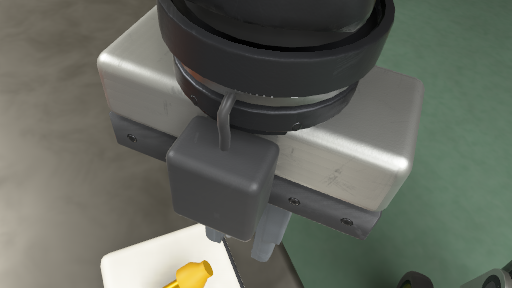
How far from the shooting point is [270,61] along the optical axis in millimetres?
90

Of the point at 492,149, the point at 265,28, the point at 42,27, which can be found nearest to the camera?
the point at 265,28

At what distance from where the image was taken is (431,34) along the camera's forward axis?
7.041ft

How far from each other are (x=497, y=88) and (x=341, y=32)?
2.159 metres

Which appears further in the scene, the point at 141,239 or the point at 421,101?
the point at 141,239

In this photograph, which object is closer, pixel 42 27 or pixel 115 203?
pixel 115 203

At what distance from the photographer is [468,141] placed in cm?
164.5

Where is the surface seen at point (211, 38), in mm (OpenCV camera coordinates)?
(-11, -25, 92)

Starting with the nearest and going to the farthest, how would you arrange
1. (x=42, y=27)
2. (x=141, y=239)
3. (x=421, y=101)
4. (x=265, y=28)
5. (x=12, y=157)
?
(x=265, y=28), (x=421, y=101), (x=141, y=239), (x=12, y=157), (x=42, y=27)

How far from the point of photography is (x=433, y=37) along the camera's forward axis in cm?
212.9

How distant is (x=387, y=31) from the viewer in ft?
0.333

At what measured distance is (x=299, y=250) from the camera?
1.267 m

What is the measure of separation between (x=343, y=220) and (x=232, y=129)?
5.4 cm

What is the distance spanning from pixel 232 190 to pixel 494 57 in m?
2.381

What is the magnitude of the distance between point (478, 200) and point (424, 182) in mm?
205

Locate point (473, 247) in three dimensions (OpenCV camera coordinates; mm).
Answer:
(757, 360, 1326)

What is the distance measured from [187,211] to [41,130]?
0.365 metres

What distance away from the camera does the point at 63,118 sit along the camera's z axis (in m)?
0.441

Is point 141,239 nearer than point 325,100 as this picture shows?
No

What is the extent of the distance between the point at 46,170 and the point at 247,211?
0.349 m

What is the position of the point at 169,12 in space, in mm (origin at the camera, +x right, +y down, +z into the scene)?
(-22, -34, 97)

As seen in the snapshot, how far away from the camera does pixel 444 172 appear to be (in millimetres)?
1526

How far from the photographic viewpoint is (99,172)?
1.308ft
